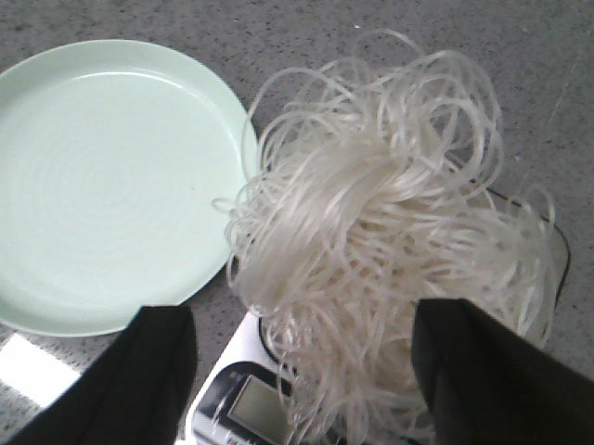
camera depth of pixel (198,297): 26.5 cm
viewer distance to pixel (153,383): 9.6 cm
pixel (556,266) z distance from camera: 25.6 cm
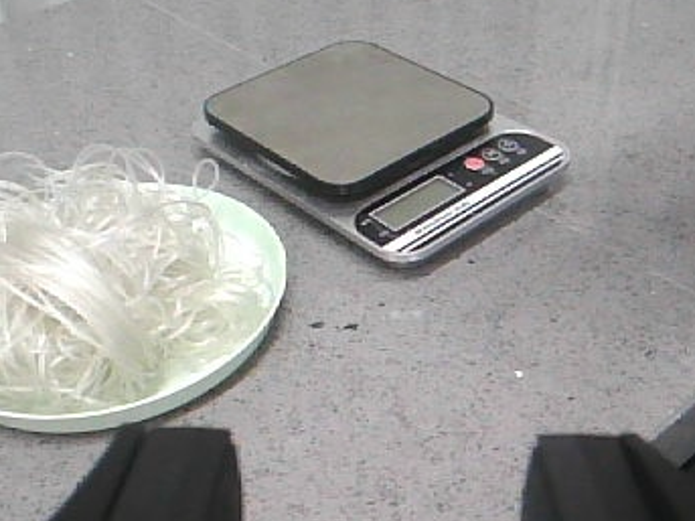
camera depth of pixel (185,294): 47.0 cm
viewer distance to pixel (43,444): 45.1 cm
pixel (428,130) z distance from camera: 57.8 cm
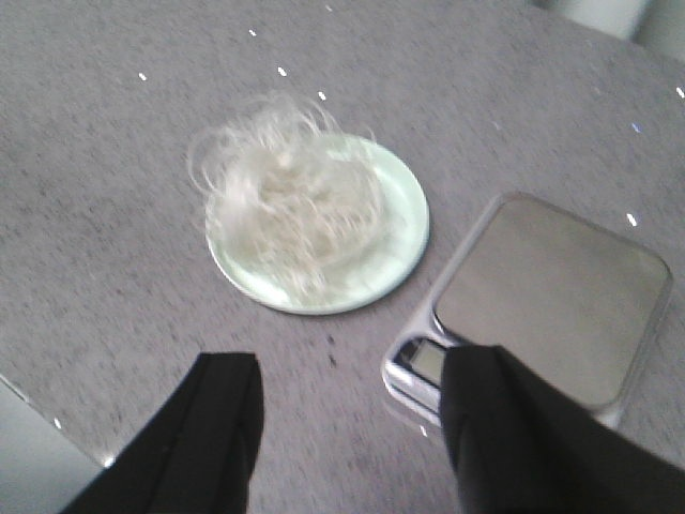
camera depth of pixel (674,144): 50.5 cm
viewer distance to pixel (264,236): 38.8 cm
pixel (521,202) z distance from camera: 42.2 cm
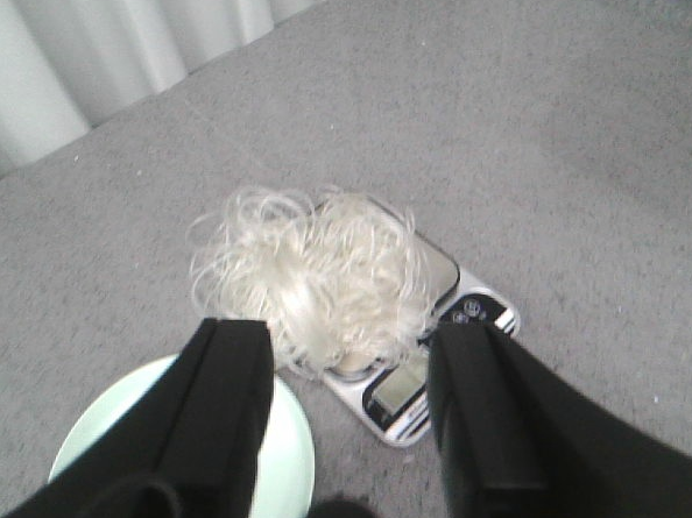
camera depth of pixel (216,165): 60.0 cm
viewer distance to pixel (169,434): 8.2 cm
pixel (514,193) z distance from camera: 54.7 cm
